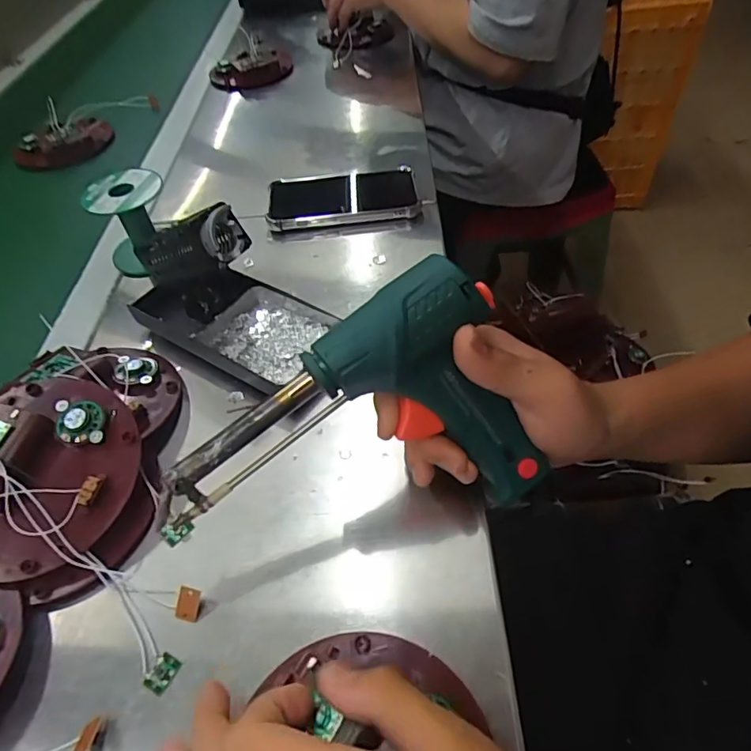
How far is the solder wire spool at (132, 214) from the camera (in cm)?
47.6
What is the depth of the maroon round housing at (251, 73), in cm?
75.4
